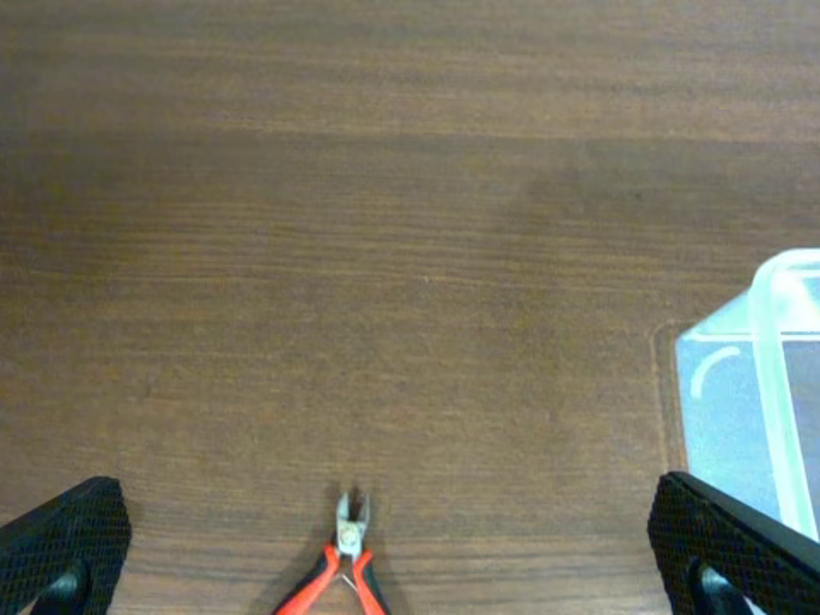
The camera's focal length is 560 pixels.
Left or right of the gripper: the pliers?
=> Pretty sure it's left.
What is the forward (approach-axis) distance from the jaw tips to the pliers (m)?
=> About 0.127 meters.
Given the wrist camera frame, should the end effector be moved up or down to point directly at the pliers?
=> Looks like down.
